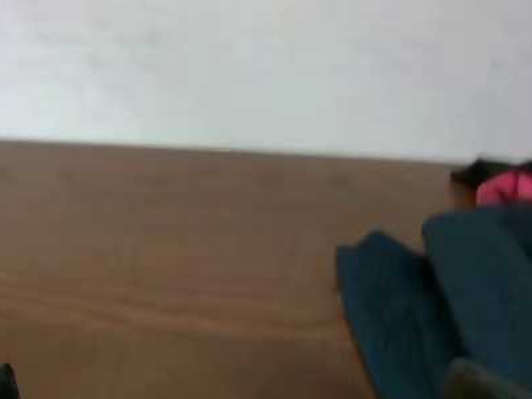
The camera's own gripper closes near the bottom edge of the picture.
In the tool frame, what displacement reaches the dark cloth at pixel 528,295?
Right: 19.1 cm, down: 7.5 cm, forward: 16.3 cm.
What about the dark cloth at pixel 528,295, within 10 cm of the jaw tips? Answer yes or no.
No.
